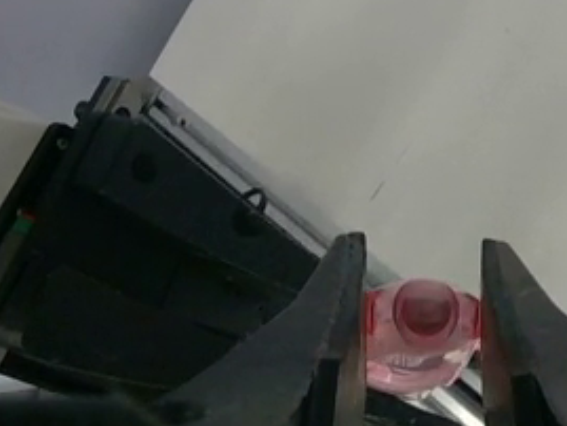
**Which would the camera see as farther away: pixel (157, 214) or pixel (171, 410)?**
Pixel (157, 214).

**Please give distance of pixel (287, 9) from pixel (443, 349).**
Roughly 24.1 inches.

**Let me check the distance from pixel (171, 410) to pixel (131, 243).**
Roughly 5.6 inches.

